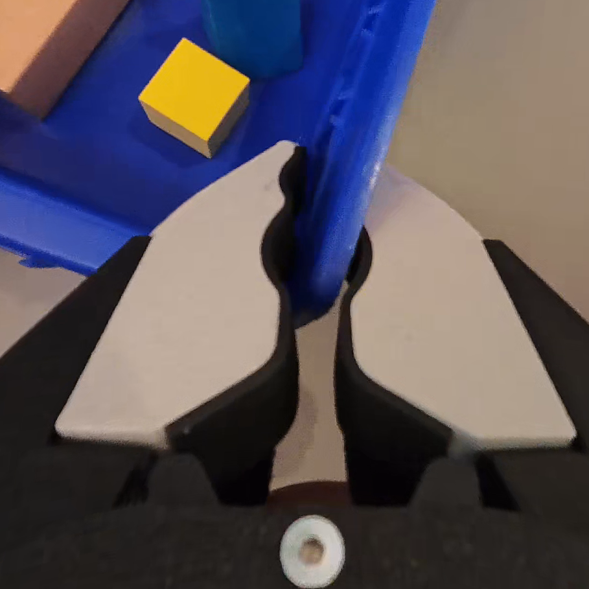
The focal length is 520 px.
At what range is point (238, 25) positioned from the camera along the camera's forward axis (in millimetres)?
159

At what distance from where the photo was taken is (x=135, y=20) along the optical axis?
17.9cm

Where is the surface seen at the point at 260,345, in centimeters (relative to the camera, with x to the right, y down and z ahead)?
(-0.4, 0.6, 7.7)

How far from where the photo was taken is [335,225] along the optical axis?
0.324 feet

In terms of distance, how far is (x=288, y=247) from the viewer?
10.7 cm

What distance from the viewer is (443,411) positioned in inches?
2.73

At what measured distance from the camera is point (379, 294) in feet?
0.277

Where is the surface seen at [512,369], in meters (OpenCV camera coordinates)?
(0.030, 0.009, 0.073)

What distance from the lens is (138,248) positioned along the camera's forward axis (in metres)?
0.093

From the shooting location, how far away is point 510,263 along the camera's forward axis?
8.8cm

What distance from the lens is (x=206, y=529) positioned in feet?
0.186
